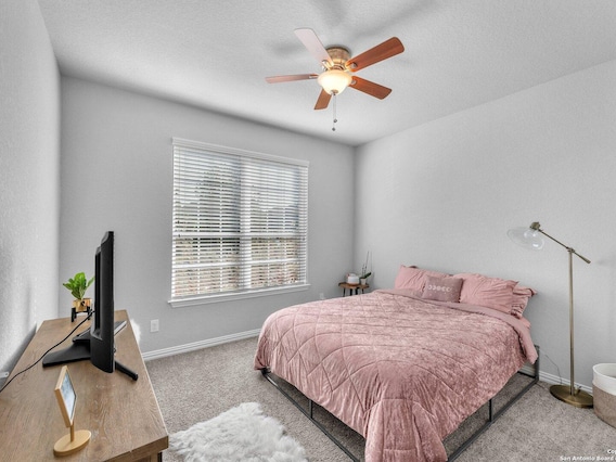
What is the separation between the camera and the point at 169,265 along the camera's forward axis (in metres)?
3.17

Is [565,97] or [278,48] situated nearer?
[278,48]

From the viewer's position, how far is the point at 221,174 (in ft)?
11.5

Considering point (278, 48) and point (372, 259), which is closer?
point (278, 48)

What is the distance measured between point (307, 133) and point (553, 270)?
10.4 feet

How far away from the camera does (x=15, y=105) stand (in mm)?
1368

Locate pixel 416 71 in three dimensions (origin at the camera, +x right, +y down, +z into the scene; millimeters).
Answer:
(936, -1377, 2589)

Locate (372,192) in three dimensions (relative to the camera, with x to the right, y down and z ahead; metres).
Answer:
(0.97, -0.58, 4.52)

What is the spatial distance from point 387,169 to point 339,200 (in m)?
0.83

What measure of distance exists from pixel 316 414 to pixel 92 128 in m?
3.13

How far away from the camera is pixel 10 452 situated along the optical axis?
72cm

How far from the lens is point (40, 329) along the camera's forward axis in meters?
1.68

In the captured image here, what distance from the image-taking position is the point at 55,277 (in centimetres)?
251

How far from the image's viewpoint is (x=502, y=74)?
2.66m

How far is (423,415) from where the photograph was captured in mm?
1492

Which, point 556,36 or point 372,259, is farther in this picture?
point 372,259

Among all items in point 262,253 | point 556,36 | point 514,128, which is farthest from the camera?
point 262,253

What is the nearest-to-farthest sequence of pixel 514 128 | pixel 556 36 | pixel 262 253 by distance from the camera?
1. pixel 556 36
2. pixel 514 128
3. pixel 262 253

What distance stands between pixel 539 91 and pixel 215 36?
293 centimetres

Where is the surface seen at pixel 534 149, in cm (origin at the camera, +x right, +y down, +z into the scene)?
(216, -78, 288)

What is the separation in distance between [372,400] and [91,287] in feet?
8.53

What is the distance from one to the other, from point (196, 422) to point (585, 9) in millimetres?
3701

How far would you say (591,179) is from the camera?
2556 millimetres
